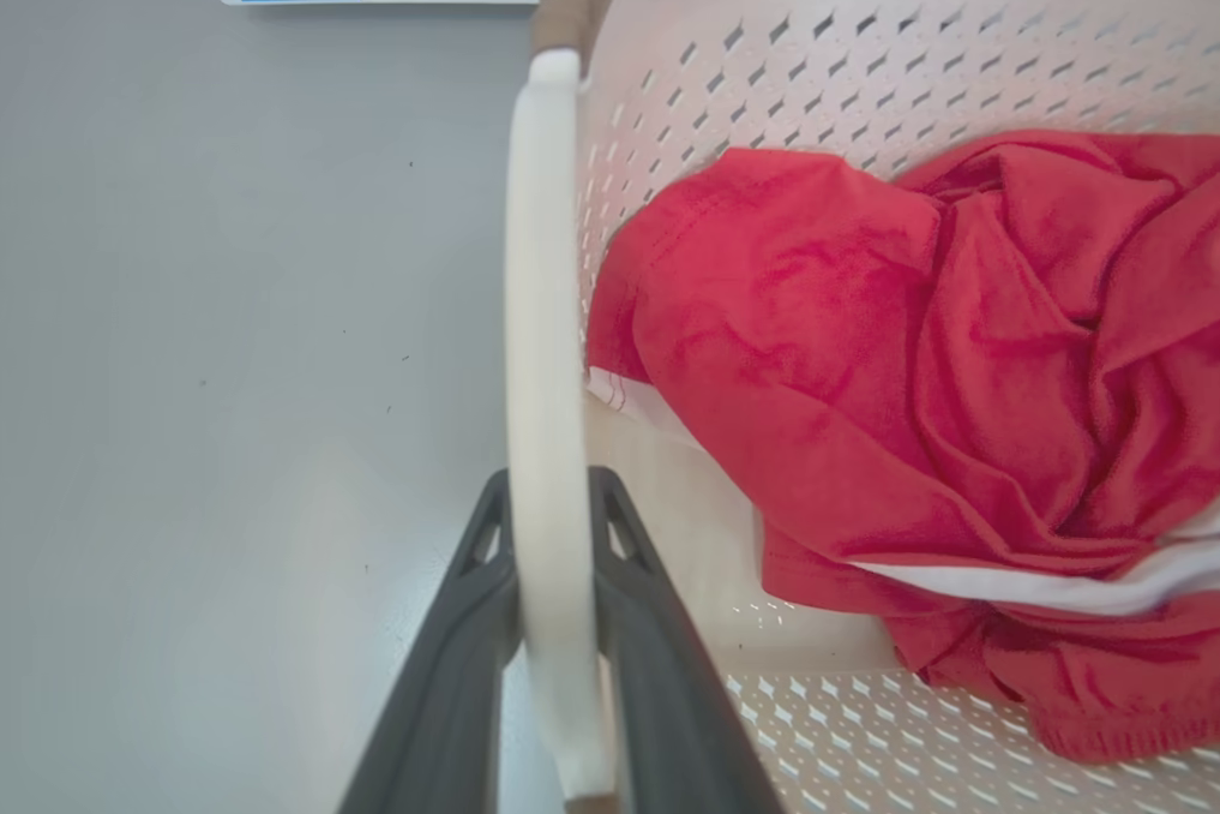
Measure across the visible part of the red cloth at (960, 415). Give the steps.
Physical span ~ 18.4 cm
Edge pixels: (960, 148), (960, 684)
Span in pixels = 684 - 148 = 536 px
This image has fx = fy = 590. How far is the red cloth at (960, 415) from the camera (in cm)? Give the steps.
Depth = focal length * physical span / span in pixels = 590 * 18.4 / 536 = 20.3 cm
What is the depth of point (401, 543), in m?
0.24
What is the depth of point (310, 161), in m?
0.25
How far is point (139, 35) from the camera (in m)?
0.25
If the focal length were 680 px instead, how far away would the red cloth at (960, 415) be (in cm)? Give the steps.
Depth = focal length * physical span / span in pixels = 680 * 18.4 / 536 = 23.3 cm
